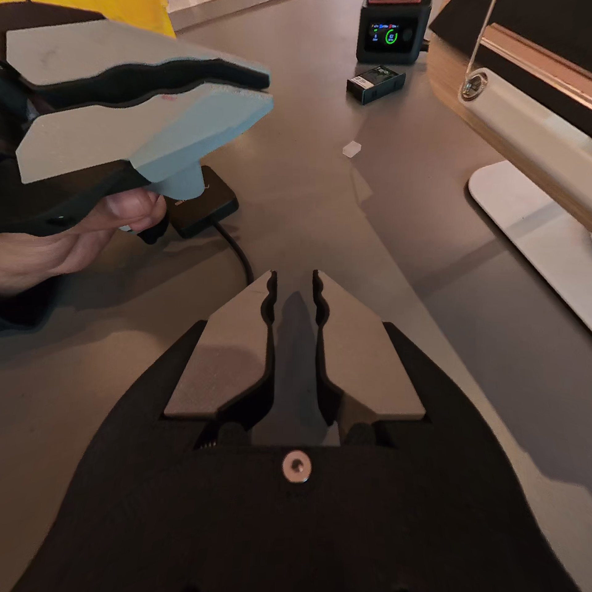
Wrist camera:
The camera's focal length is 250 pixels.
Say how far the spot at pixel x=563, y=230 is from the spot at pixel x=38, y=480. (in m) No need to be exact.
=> About 0.39 meters
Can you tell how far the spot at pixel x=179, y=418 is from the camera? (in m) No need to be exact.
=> About 0.06 meters
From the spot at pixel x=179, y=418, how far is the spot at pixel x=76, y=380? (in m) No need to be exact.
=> About 0.17 meters
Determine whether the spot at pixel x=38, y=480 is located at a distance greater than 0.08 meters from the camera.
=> Yes
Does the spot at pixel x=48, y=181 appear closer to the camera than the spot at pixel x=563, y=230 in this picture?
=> Yes
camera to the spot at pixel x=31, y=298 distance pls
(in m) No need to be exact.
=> About 0.19 meters
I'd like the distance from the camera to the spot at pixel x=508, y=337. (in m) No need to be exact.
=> About 0.16 meters
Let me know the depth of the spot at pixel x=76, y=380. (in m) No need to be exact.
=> About 0.17 meters
